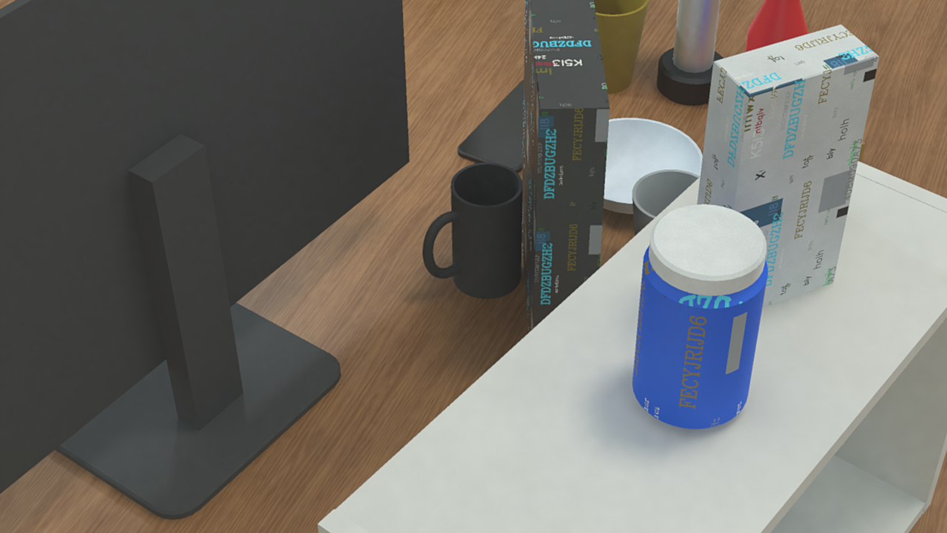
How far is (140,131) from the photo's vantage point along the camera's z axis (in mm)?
1127

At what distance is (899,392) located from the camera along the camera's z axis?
118.4cm

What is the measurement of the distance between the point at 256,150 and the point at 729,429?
1.675 feet

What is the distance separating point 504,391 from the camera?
3.082 ft

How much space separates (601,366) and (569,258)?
0.308m

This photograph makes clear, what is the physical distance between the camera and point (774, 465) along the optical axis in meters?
0.894

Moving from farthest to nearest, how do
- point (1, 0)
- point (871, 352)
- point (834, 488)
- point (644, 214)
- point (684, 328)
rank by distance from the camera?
point (1, 0) → point (644, 214) → point (834, 488) → point (871, 352) → point (684, 328)

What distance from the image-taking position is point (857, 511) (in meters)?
1.226

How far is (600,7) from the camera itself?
5.494ft

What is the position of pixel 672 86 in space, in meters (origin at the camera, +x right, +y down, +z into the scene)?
(0.215, -0.194, 1.647)

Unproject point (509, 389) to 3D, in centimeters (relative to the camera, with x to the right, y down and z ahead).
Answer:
(2.2, 7.6, 94.0)

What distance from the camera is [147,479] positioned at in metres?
1.260

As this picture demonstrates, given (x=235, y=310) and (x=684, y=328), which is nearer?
(x=684, y=328)

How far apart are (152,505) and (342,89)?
1.259 feet

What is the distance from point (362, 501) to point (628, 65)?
887 millimetres

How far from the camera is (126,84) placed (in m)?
1.094
